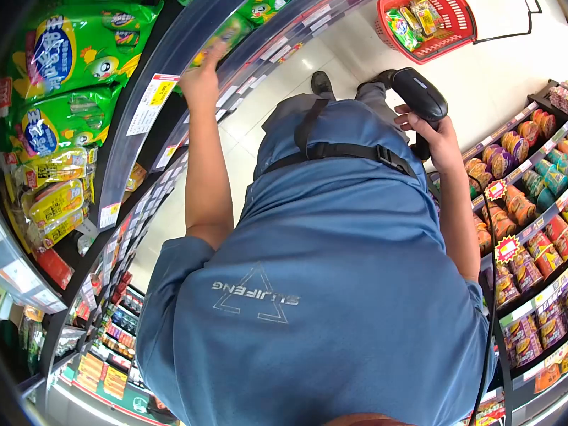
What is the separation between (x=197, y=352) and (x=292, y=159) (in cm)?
26.4

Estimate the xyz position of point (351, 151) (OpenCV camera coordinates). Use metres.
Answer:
(0.086, -0.079, 0.262)

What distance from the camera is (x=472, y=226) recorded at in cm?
27.5

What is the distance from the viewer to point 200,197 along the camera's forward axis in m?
0.342

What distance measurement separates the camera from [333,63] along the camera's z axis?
33.78 inches

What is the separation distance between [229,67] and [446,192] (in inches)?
19.15

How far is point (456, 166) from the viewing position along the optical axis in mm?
255

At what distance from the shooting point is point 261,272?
0.179 meters

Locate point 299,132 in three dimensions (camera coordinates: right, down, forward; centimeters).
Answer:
(2.1, -11.0, 28.7)

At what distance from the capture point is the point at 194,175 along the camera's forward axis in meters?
0.342

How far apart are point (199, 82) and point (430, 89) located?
35.1 centimetres

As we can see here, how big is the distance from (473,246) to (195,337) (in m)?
0.427

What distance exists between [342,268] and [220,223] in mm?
217

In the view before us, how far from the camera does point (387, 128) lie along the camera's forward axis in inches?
11.88

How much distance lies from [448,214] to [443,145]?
0.125 meters

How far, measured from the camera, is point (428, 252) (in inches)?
7.94

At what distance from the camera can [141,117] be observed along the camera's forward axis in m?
0.212

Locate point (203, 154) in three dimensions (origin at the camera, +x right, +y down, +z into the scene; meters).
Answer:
(-0.132, -0.094, 0.332)
